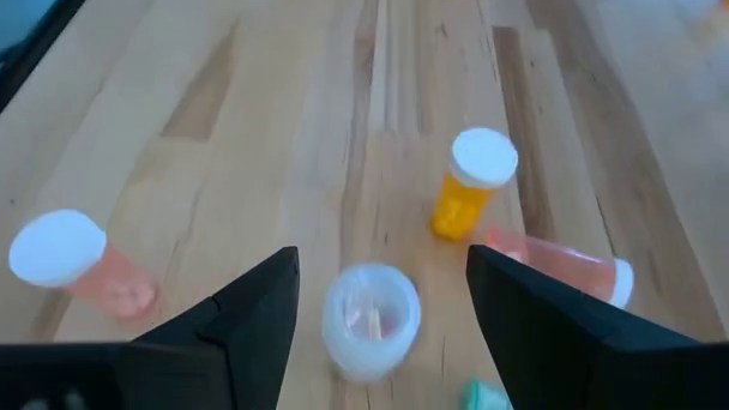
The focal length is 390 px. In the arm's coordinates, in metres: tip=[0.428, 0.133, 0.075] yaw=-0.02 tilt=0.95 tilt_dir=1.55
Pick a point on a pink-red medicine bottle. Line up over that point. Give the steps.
Pink-red medicine bottle: at (64, 255)
Going straight down, the gripper lands at: (376, 334)
Offset right in the picture ≈ -0.109 m
Offset up in the picture ≈ 0.010 m
Picture right, in the arm's axes = (cos(yaw), sin(yaw)) = (cos(-0.02), sin(-0.02)) = (1.000, -0.020)
Picture up, in the arm's axes = (-sin(yaw), cos(yaw)) = (0.020, 1.000)
Move = offset right × picture right + offset up × picture up = -0.109 × (1.000, -0.020) + 0.010 × (0.020, 1.000) = (-0.109, 0.012) m
New position = tip + move = (0.428, 0.133) + (-0.109, 0.012) = (0.319, 0.145) m
Distance to move = √((-0.109)² + 0.012²) = 0.110 m
Already lined up (within 0.02 m)? 0.110 ≥ 0.02, so no
